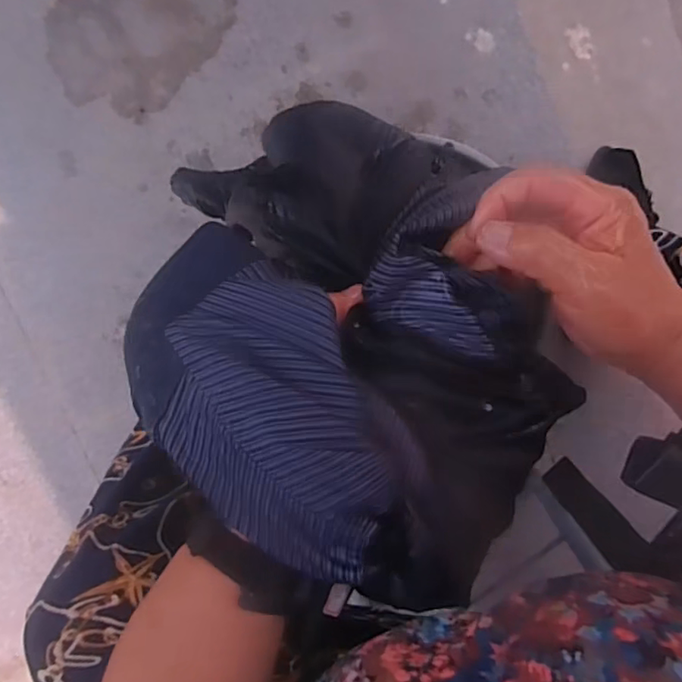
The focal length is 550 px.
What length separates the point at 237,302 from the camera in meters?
0.31

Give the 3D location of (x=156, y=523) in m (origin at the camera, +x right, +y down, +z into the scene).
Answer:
(-0.134, 0.133, 0.397)

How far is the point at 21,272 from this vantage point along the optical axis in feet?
2.48

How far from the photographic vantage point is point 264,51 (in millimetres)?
698

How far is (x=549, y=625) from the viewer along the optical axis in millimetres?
260

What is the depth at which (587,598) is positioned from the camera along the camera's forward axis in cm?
27.3

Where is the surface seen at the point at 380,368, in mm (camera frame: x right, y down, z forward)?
(21, 15, 287)

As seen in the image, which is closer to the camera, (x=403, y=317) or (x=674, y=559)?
(x=403, y=317)

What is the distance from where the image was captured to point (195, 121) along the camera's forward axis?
0.71 metres

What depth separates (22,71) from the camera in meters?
0.71

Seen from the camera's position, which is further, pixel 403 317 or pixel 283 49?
pixel 283 49

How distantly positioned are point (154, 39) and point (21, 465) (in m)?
0.62

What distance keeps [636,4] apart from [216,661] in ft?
2.83

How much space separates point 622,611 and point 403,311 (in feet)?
0.59

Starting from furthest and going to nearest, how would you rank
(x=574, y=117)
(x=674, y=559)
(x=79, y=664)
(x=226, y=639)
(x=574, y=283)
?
(x=574, y=117), (x=674, y=559), (x=79, y=664), (x=226, y=639), (x=574, y=283)

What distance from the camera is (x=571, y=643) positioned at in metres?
0.25

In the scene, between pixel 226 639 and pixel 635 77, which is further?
pixel 635 77

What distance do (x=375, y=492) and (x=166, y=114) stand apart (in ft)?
2.06

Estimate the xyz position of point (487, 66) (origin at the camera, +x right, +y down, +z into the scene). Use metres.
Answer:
(0.180, -0.337, 0.685)

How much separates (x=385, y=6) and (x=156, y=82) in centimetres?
30.3

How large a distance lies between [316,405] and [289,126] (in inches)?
9.30

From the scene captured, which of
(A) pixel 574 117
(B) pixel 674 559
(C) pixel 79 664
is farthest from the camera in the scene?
(A) pixel 574 117

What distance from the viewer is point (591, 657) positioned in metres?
0.24
